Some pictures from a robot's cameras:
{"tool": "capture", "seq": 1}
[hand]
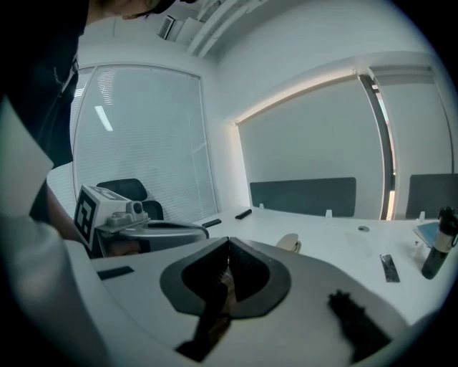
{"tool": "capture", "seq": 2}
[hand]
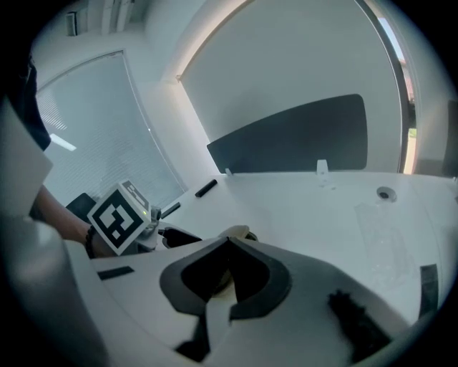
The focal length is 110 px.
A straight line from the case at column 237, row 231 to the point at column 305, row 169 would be 36.6 centimeters long.
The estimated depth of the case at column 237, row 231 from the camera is 20.5 centimeters.
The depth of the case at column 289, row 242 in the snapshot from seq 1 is 35.8 centimeters.
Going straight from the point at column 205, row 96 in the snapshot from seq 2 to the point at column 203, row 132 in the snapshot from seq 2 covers 33.3 centimeters.
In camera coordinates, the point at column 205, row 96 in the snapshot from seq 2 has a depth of 68.0 centimeters.
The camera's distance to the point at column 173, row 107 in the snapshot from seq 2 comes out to 77.1 centimeters.
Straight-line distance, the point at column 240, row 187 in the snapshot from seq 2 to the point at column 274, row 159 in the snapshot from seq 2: 21.1 centimeters.
